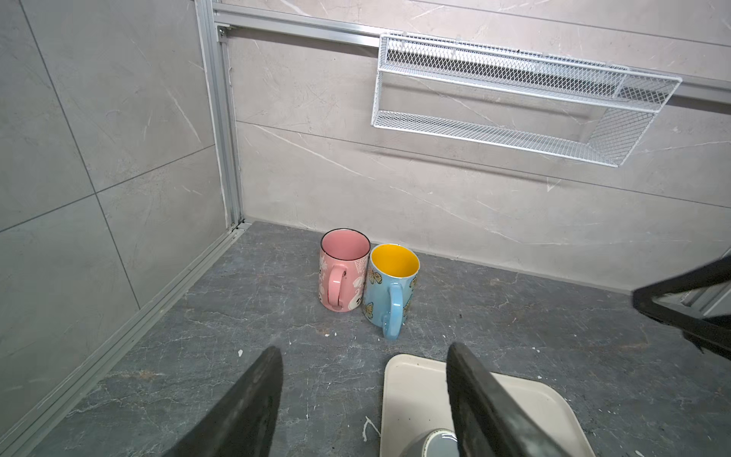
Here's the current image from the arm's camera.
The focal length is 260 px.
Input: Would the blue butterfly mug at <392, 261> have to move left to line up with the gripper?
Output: yes
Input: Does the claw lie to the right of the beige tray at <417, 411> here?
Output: no
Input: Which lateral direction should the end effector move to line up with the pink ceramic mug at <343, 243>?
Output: left
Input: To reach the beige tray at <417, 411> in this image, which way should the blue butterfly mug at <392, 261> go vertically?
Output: down
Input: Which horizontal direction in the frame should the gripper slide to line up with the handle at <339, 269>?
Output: left
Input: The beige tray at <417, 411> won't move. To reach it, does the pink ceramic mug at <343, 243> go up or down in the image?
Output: down
